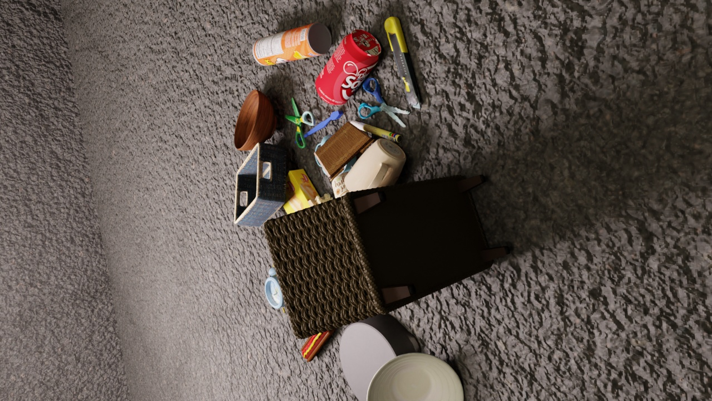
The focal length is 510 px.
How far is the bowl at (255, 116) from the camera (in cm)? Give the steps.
Edge pixels: (260, 91), (240, 151)
True size parallel to the image plane ≈ 14.9 cm
Apparent size = √((260 − 240)² + (151 − 91)²) = 63 px
Depth = focal length × true size / apparent size = 510 × 14.9 / 63 = 120.6 cm
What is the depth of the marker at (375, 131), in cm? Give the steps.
Edge pixels: (349, 122), (401, 139)
True size parallel to the image plane ≈ 10.3 cm
Apparent size = √((401 − 349)² + (139 − 122)²) = 55 px
Depth = focal length × true size / apparent size = 510 × 10.3 / 55 = 95.5 cm
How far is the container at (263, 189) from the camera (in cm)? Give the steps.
Edge pixels: (262, 142), (259, 226)
True size parallel to the image plane ≈ 19.9 cm
Apparent size = √((262 − 259)² + (226 − 142)²) = 84 px
Depth = focal length × true size / apparent size = 510 × 19.9 / 84 = 120.8 cm
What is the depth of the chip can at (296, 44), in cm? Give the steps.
Edge pixels: (253, 55), (331, 35)
True size parallel to the image plane ≈ 17.3 cm
Apparent size = √((331 − 253)² + (55 − 35)²) = 81 px
Depth = focal length × true size / apparent size = 510 × 17.3 / 81 = 108.9 cm
